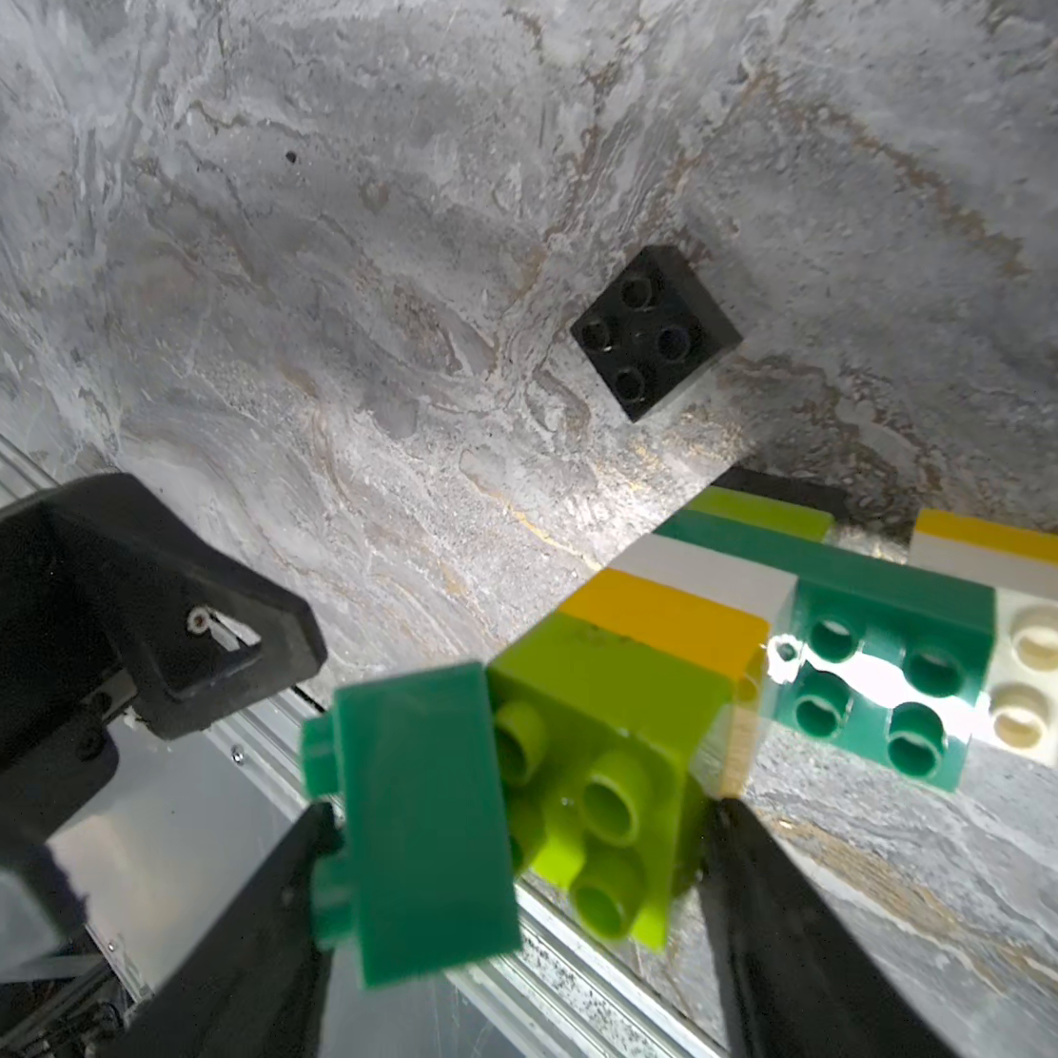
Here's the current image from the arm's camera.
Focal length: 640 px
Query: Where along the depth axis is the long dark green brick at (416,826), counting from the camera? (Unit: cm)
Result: 7.7
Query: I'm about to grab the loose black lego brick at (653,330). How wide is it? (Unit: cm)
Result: 3.5
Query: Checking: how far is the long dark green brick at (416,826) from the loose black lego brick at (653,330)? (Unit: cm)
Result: 12.7
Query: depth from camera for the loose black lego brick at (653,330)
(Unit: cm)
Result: 16.8
